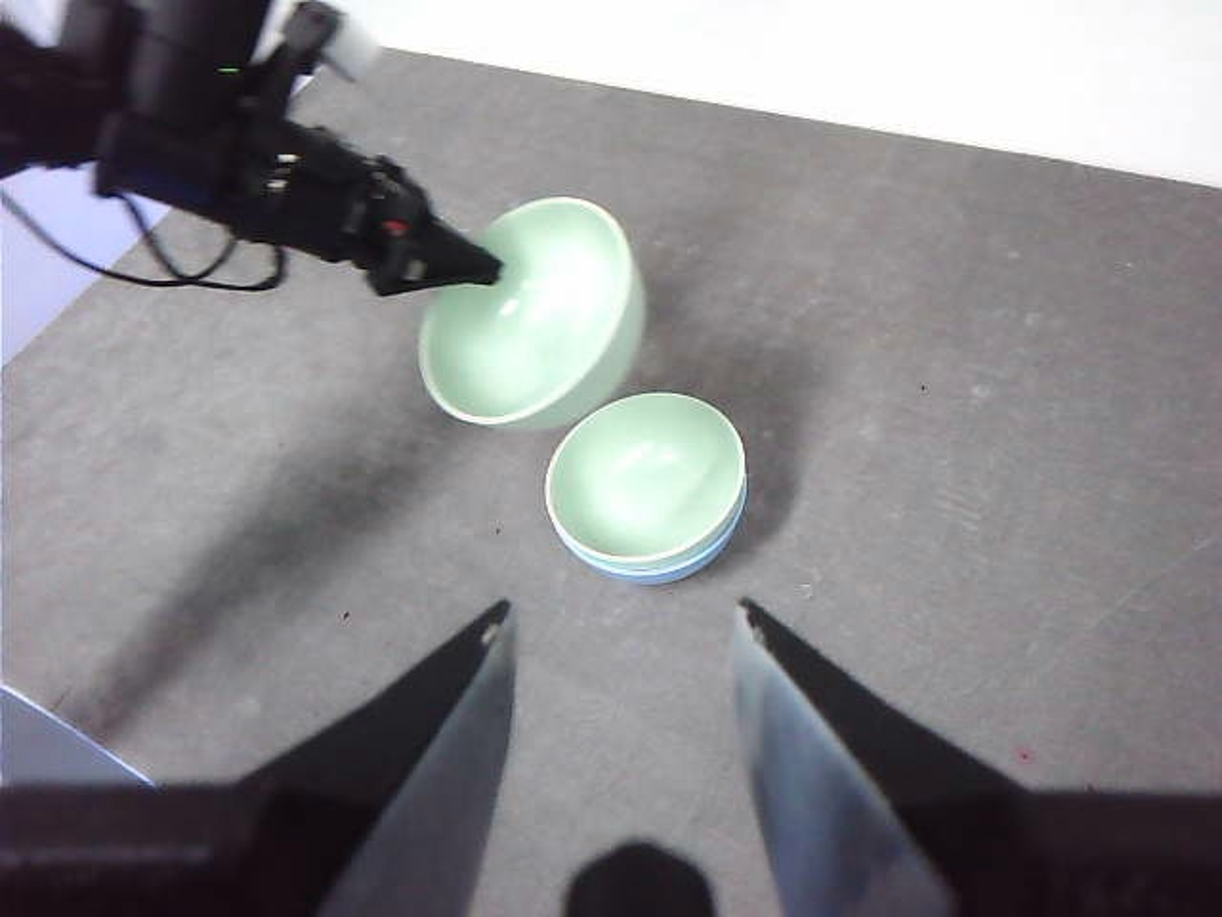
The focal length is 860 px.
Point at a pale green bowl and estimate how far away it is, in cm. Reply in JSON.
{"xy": [524, 352], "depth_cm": 56.7}
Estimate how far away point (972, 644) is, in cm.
53.4
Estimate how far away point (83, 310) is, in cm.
83.9
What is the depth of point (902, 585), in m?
0.563
